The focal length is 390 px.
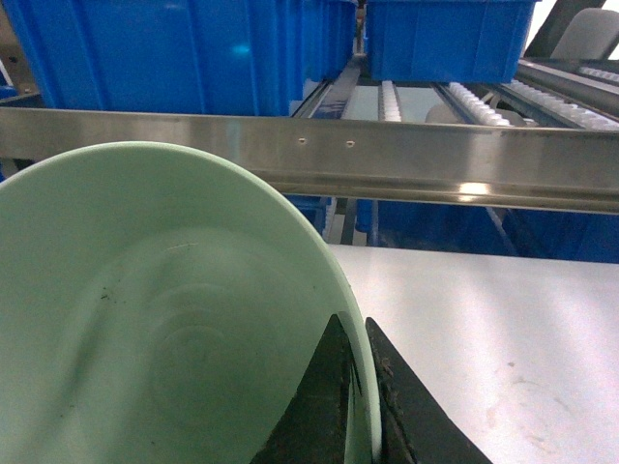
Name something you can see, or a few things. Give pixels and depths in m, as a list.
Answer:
- brushed steel shelf rail [435,155]: 0.465 m
- flat white counter [503,319]: 0.454 m

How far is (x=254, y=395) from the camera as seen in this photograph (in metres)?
0.113

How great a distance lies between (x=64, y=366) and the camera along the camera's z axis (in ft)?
0.389

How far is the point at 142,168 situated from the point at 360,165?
0.413 m

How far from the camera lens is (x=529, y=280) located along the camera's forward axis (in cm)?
50.6

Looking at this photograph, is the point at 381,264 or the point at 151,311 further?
the point at 381,264

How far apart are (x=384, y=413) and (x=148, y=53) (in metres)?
0.499

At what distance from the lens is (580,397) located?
37.4 centimetres

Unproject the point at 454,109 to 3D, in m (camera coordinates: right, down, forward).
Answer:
(0.258, -0.247, 0.732)

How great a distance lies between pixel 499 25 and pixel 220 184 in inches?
37.05

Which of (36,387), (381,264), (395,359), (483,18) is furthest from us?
(483,18)

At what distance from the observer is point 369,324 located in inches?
3.35

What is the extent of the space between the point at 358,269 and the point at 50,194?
45.7 centimetres

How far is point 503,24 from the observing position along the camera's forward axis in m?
0.809

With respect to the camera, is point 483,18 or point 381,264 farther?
point 483,18

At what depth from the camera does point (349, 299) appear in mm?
81

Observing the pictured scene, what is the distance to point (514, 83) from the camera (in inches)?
35.16

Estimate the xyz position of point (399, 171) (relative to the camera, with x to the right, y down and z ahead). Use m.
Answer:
(0.101, -0.085, 0.480)
